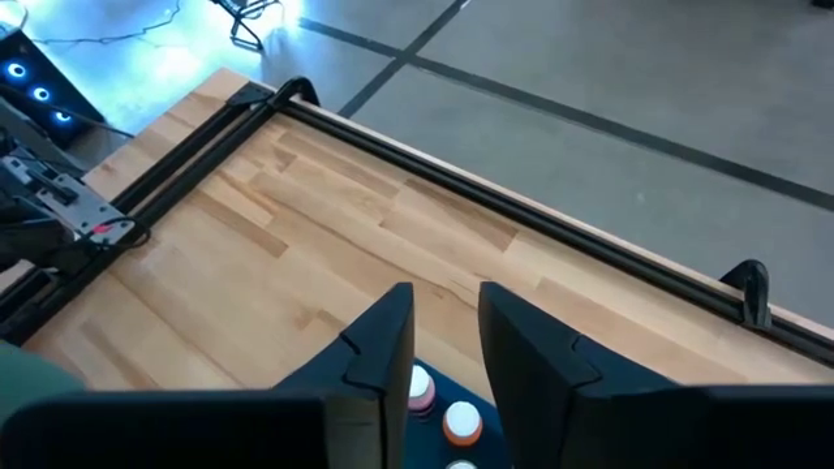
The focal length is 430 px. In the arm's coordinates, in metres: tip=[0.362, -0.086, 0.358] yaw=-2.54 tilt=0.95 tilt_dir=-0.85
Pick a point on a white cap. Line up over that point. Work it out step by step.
White cap: at (461, 417)
Where the gripper would land: (486, 450)
Offset right in the image ≈ -0.018 m
Offset up in the image ≈ 0.018 m
Image right, in the arm's axes = (cos(yaw), sin(yaw)) = (cos(-2.54), sin(-2.54)) = (-0.824, -0.566)
Image up, in the arm's axes = (-sin(yaw), cos(yaw)) = (0.566, -0.824)
Move = offset right × image right + offset up × image up = -0.018 × (-0.824, -0.566) + 0.018 × (0.566, -0.824) = (0.025, -0.005) m
Target = tip + move = (0.362, -0.086) + (0.025, -0.005) = (0.387, -0.091) m
Length of the move = √(0.025² + (-0.005)²) = 0.025 m
Lined up to begin with (within 0.02 m)? 0.025 ≥ 0.02, so no
